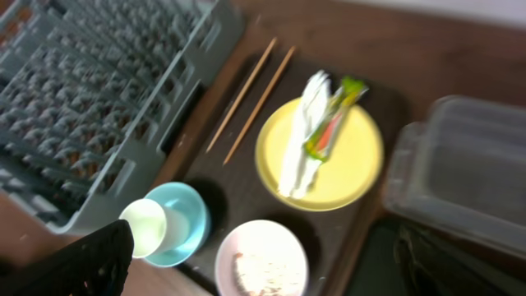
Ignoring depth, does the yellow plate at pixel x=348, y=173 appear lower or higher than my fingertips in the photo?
Higher.

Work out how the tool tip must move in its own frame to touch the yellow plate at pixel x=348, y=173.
Right 129 mm, down 131 mm, forward 274 mm.

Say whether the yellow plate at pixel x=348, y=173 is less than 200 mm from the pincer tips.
No.

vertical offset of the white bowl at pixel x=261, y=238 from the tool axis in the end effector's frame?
Down 203 mm.

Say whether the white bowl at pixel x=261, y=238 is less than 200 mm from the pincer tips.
No.

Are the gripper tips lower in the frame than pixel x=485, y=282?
No.

